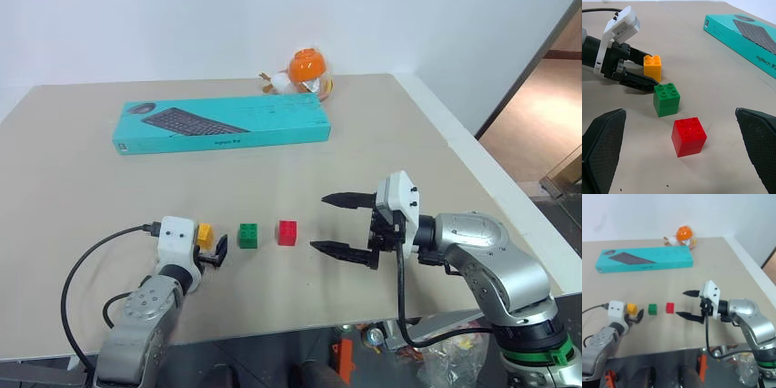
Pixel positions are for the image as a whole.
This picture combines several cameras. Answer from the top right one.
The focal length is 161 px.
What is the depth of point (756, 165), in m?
0.080
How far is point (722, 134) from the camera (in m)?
0.225
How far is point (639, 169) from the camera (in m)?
0.180
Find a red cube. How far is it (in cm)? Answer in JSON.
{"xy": [689, 135], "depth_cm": 17.4}
